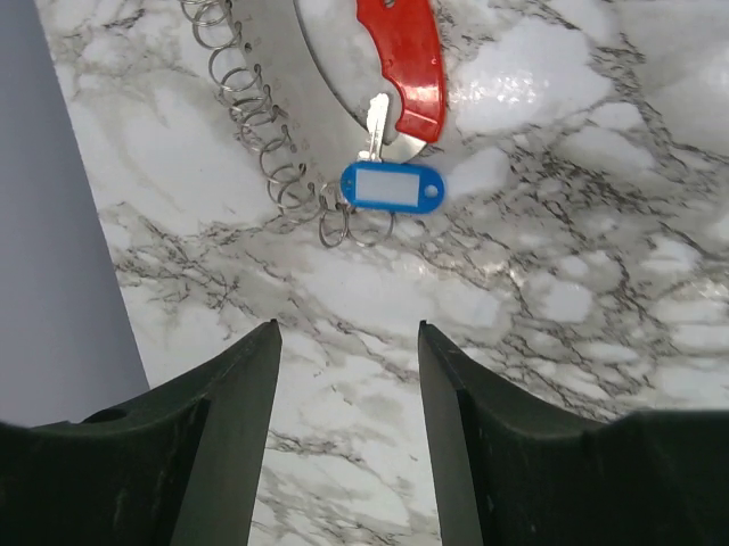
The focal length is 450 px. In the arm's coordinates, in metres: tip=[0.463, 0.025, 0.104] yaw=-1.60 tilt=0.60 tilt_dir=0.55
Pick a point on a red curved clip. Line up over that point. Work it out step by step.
Red curved clip: pixel (403, 31)
Going straight down, the gripper lands at: (416, 256)
Gap right in the picture ~ -0.007 m
Gap up in the picture ~ 0.099 m
Picture right, in the arm's axes = (cos(yaw), sin(yaw)) = (cos(-1.60), sin(-1.60)) = (-0.029, -1.000)
Picture up, in the arm's axes = (-sin(yaw), cos(yaw)) = (1.000, -0.029)
Move = gap right * picture right + gap up * picture up = -0.007 * (-0.029, -1.000) + 0.099 * (1.000, -0.029) = (0.099, 0.004) m
New position = tip + move = (0.463, 0.025) + (0.099, 0.004) = (0.562, 0.029) m
Length of the move = sqrt(0.099**2 + 0.004**2) = 0.099 m
Lined up already (within 0.02 m)? 0.099 >= 0.02, so no
